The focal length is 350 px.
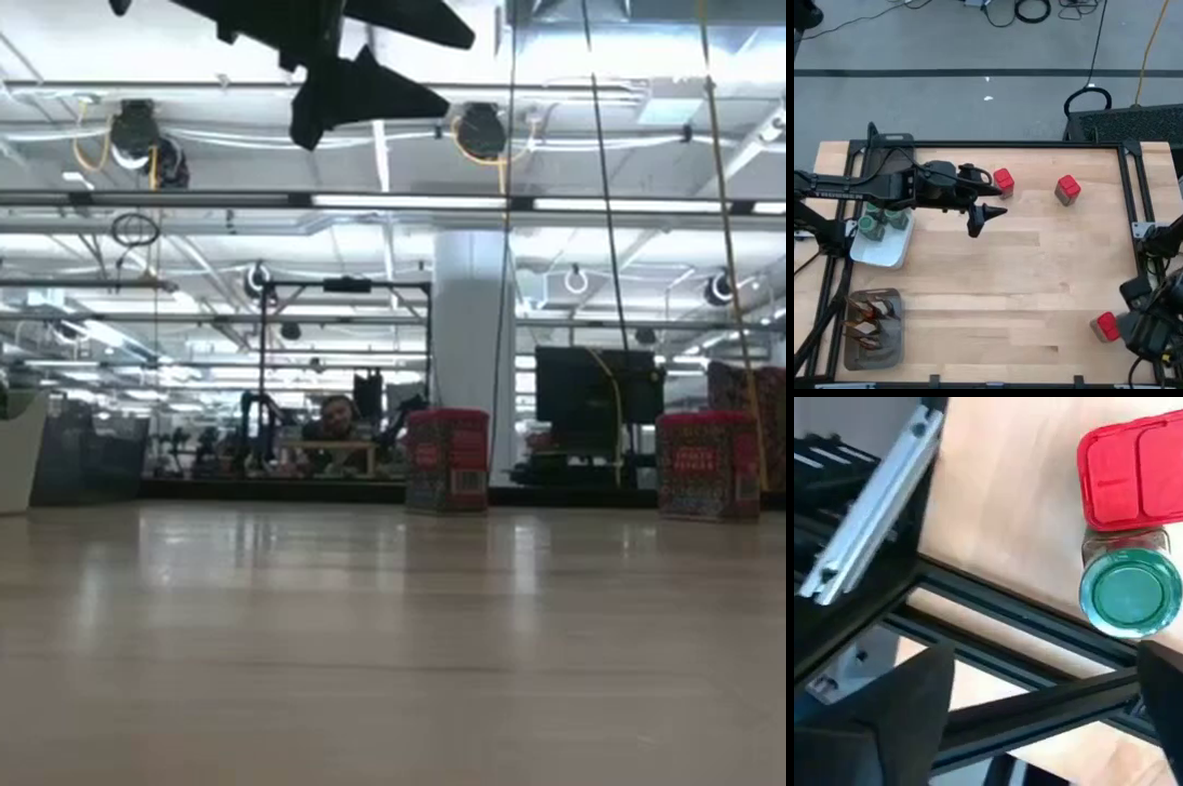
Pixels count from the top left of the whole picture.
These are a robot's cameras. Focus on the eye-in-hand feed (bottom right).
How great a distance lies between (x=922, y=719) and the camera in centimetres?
7.8

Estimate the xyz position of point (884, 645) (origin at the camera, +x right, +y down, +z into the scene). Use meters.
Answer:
(-0.098, 0.051, 0.338)

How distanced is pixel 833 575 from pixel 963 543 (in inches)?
4.00

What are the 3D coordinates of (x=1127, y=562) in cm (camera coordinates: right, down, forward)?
(5.9, -1.2, 14.4)

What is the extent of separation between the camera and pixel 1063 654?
28.9 cm

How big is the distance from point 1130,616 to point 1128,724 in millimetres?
167

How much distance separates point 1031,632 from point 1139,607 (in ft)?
0.437

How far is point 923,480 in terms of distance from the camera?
27.0cm

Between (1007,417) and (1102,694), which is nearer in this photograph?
(1102,694)

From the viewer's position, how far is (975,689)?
33.2 centimetres

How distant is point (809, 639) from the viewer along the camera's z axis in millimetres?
187

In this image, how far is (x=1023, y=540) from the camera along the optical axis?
0.264m

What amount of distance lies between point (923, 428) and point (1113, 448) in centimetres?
14.8

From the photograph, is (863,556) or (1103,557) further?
(863,556)

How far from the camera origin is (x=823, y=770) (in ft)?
0.150

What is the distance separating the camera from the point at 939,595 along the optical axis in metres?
0.285

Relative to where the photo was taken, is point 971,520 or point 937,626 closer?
point 971,520
